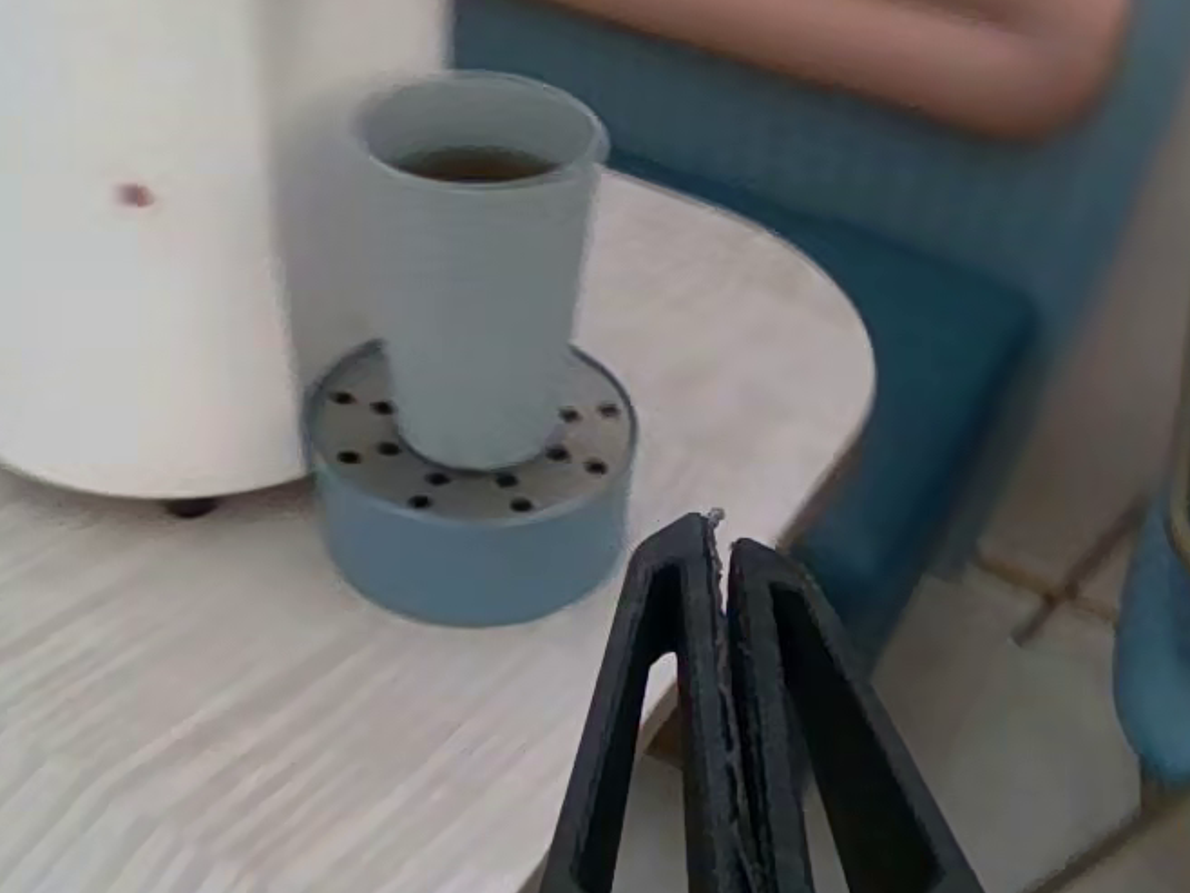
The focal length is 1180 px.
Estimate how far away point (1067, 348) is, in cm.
134.9
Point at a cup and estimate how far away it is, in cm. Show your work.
Position in the image: (484, 147)
Edges: (428, 457), (492, 74)
Span in pixels = √((492 − 428)² + (457 − 74)²) = 388 px
Real span ≈ 12.7 cm
Depth = focal length × real span / span in pixels = 1180 × 12.7 / 388 = 38.6 cm
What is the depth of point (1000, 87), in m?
1.158
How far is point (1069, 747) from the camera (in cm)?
140.6
